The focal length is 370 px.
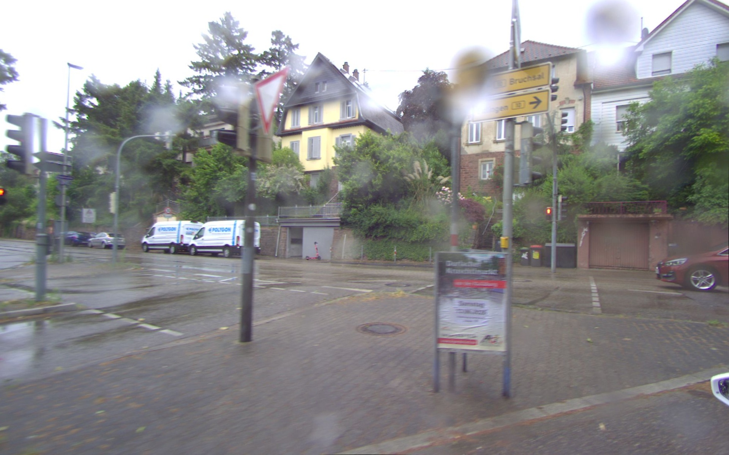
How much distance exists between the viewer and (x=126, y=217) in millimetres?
40943

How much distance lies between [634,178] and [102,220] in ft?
161

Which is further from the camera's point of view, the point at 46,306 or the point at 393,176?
the point at 393,176

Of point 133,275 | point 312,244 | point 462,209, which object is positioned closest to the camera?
point 133,275

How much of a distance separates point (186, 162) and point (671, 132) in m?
39.6

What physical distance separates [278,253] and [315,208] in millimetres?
5607

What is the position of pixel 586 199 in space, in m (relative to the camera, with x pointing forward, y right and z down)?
(18.57, 10.88, -1.46)

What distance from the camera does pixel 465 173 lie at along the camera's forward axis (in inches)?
1143

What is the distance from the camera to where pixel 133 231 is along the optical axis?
125 ft

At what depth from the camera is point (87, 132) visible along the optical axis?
139 feet

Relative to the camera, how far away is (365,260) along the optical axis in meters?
21.8

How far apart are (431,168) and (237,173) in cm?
1538

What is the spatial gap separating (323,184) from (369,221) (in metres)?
10.7

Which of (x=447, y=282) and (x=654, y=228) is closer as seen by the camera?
(x=447, y=282)

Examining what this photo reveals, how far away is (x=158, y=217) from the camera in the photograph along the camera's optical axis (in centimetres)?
3586

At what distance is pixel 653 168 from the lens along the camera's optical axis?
67.0 feet

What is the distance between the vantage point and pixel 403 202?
24.9 metres

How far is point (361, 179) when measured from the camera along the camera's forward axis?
24.1m

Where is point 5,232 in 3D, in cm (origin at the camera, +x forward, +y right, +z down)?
(5651, -5476, 38)

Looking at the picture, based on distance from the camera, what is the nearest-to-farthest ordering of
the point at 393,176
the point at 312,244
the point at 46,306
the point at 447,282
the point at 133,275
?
the point at 447,282
the point at 46,306
the point at 133,275
the point at 393,176
the point at 312,244

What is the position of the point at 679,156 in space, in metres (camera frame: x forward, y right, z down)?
(20.15, 16.85, -3.83)

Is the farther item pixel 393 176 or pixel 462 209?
pixel 393 176

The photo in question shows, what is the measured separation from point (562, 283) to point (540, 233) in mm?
9636
